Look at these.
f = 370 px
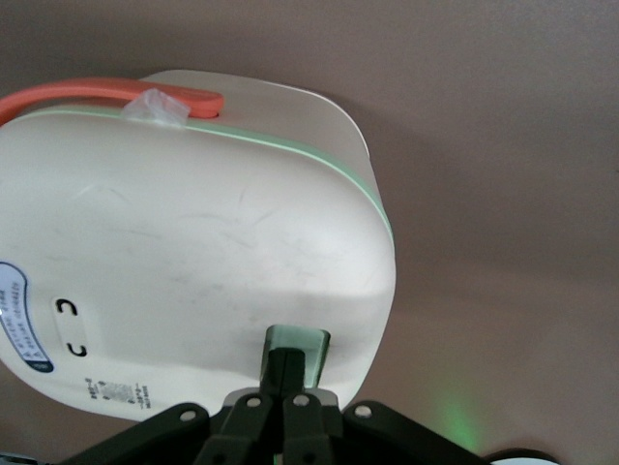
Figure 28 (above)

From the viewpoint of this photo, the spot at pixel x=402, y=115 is 0.281 m away.
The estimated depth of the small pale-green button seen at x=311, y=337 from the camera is 0.146 m.
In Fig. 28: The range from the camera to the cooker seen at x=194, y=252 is 0.131 m.
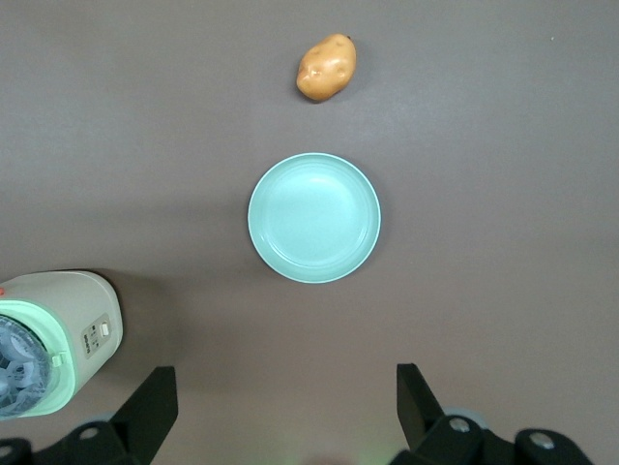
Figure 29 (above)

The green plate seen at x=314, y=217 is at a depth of 0.577 m.
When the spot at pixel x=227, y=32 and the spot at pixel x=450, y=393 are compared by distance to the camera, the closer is the spot at pixel x=227, y=32.
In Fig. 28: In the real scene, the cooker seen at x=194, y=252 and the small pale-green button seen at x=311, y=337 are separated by 0.055 m, point to point.
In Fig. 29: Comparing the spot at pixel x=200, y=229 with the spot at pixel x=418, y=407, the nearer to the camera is the spot at pixel x=418, y=407.
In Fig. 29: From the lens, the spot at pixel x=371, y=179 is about 0.573 m away.
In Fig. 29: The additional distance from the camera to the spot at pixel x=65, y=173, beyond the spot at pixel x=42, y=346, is 0.132 m.
